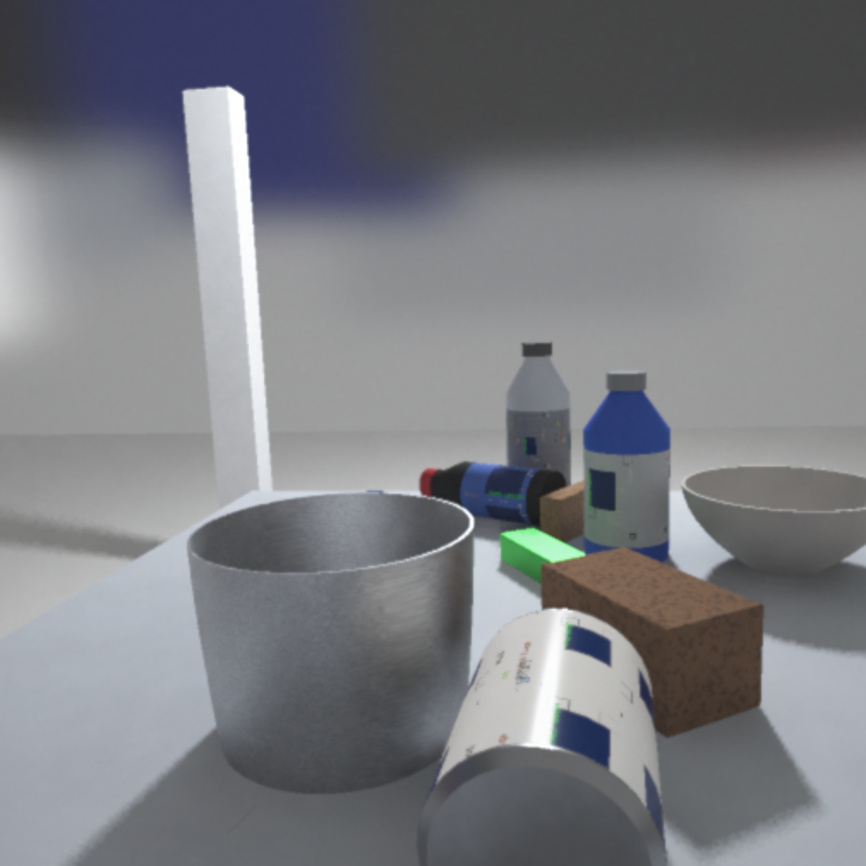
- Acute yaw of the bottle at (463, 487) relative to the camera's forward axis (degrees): 52 degrees
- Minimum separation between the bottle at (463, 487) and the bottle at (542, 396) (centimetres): 2 centimeters
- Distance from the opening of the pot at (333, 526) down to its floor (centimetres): 9 centimeters
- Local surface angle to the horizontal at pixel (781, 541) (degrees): 57 degrees
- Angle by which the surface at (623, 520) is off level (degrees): 90 degrees
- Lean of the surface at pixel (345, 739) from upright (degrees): 5 degrees
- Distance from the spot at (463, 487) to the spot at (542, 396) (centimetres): 12 centimeters
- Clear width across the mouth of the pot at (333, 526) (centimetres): 13 centimeters
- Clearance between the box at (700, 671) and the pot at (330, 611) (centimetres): 6 centimeters
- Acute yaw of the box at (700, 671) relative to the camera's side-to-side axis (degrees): 66 degrees
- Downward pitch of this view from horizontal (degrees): 9 degrees
